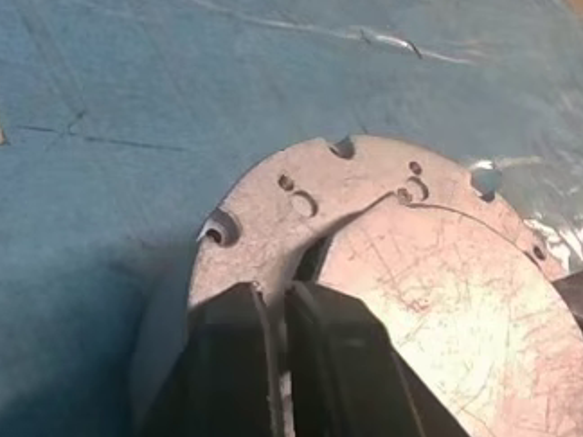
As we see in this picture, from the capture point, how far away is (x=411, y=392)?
75mm

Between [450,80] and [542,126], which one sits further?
[542,126]

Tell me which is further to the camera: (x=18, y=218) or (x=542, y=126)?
(x=542, y=126)

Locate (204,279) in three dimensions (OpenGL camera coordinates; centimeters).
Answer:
(-1.3, -1.0, -10.9)

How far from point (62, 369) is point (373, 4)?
231mm

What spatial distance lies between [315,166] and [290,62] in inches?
4.14

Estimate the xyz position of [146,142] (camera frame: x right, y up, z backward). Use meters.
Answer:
(-0.033, 0.017, -0.162)

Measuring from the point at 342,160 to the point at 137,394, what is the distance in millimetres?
57

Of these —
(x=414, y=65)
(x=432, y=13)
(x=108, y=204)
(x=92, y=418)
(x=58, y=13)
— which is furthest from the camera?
(x=432, y=13)

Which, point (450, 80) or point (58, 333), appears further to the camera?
point (450, 80)

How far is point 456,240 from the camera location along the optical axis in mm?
133

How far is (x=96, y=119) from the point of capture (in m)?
0.154

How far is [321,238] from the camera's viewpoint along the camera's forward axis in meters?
0.123

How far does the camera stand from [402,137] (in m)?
0.253

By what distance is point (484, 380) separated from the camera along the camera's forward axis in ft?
0.398

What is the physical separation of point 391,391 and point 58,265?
0.075 m

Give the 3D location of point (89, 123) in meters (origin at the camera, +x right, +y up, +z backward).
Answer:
(-0.044, 0.021, -0.153)

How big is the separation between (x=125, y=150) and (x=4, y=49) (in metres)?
0.033

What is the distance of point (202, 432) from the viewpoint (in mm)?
67

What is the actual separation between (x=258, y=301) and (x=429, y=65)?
0.772ft

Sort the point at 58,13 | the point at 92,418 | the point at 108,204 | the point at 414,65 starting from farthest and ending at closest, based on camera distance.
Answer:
the point at 414,65 → the point at 58,13 → the point at 108,204 → the point at 92,418

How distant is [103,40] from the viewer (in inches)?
6.75

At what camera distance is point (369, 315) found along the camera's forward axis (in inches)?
3.50
